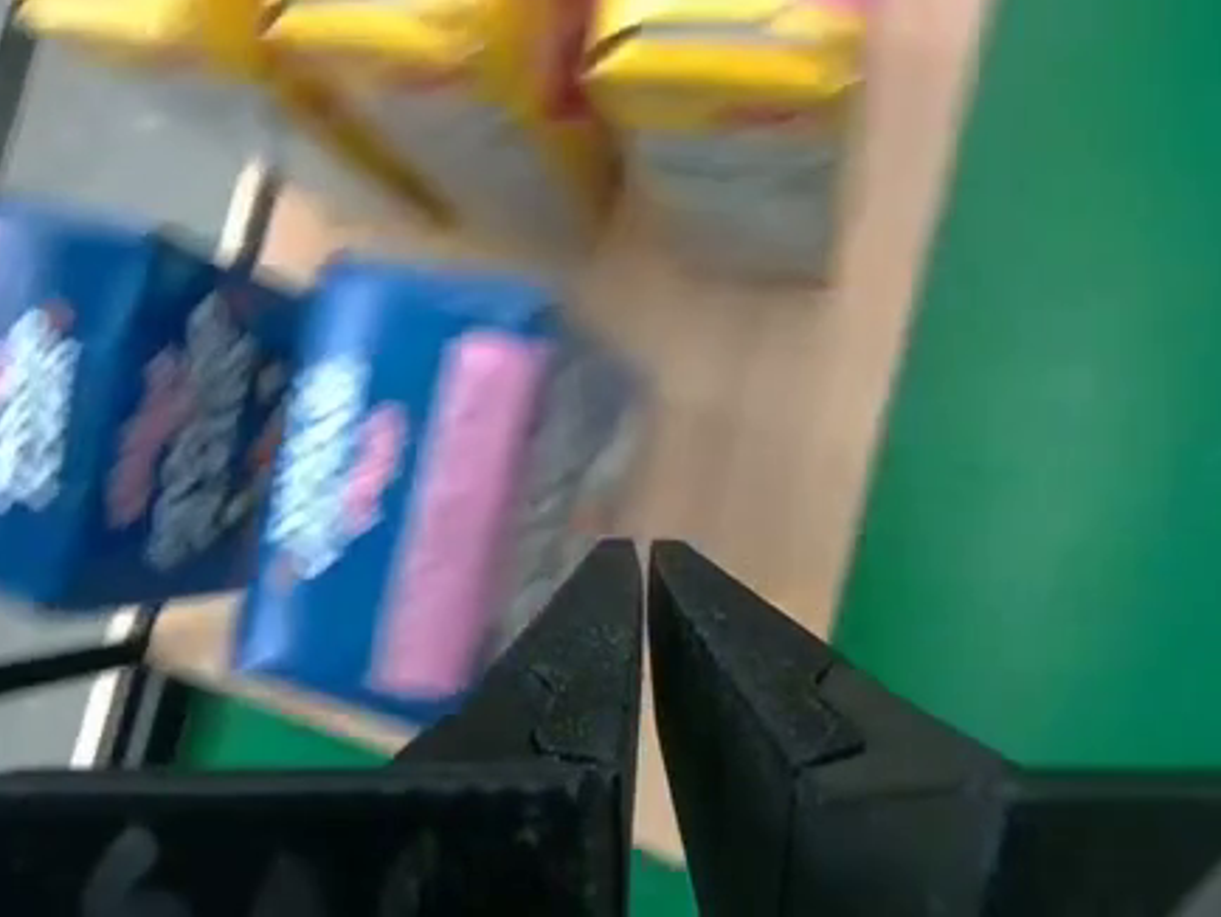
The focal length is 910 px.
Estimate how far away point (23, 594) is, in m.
0.157
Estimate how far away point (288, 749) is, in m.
0.320
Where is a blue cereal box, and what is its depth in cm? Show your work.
Position in the image: (111, 350)
Edges: (46, 605), (144, 226)
Apparent size = sqrt((144 - 46)**2 + (605 - 226)**2) = 391 px
Actual size ~ 6.8 cm
Distance from the camera = focal length * actual size / apparent size = 910 * 6.8 / 391 = 15.8 cm
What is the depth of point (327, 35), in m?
0.156
